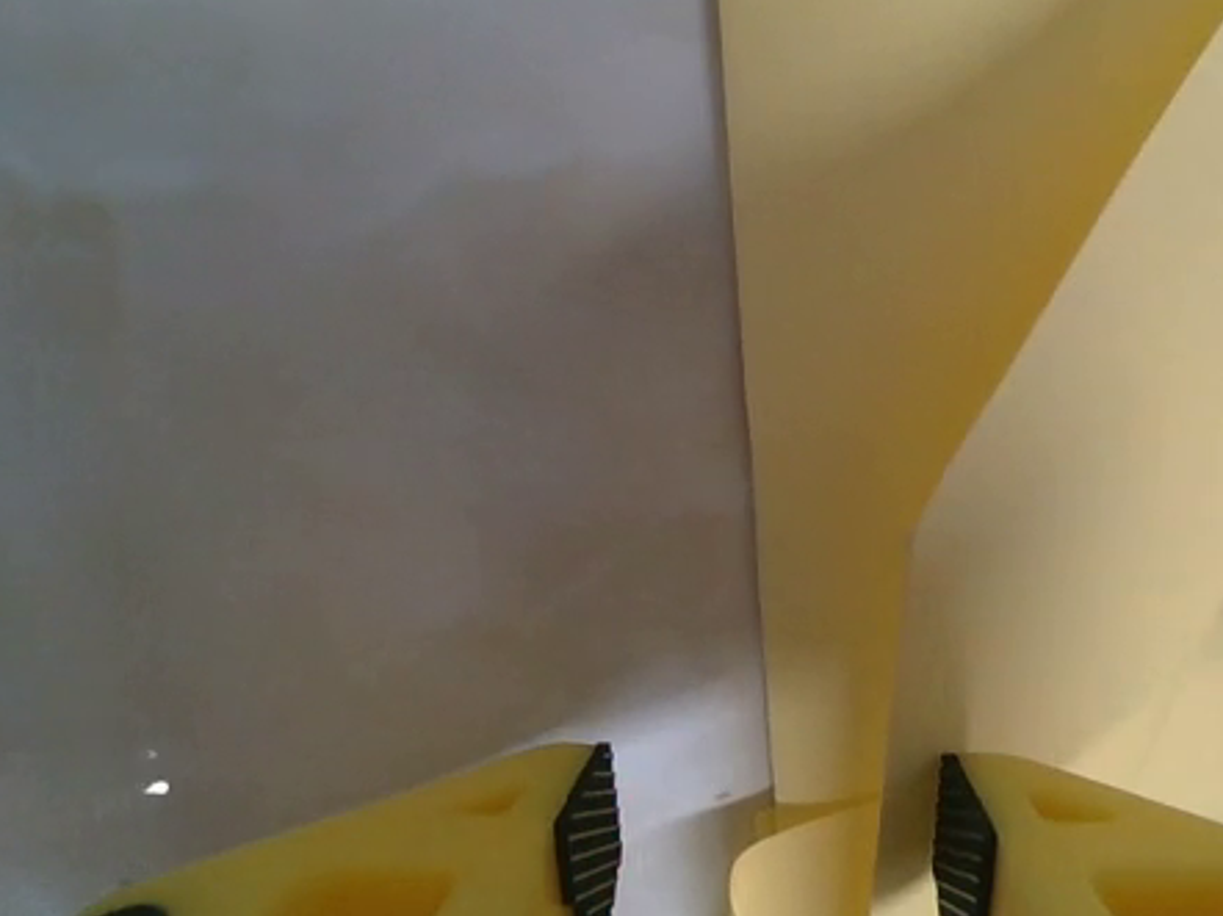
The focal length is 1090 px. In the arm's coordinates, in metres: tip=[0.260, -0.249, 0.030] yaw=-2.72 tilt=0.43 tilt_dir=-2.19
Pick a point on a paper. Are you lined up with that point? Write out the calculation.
Paper: pixel (1105, 48)
Spot straight below the gripper: (715, 707)
Error right in the picture ≈ 0.038 m
Error up in the picture ≈ 0.064 m
Picture right, in the arm's axes = (cos(yaw), sin(yaw)) = (cos(-2.72), sin(-2.72)) = (-0.912, -0.409)
Picture up, in the arm's axes = (-sin(yaw), cos(yaw)) = (0.409, -0.912)
Move = error right · picture right + error up · picture up = 0.038 · (-0.912, -0.409) + 0.064 · (0.409, -0.912) = (-0.008, -0.074) m
Goal = tip + move = (0.260, -0.249) + (-0.008, -0.074) = (0.252, -0.323) m
Length of the move = √((-0.008)² + (-0.074)²) = 0.074 m
Lined up (within 0.02 m)? 0.074 ≥ 0.02, so no
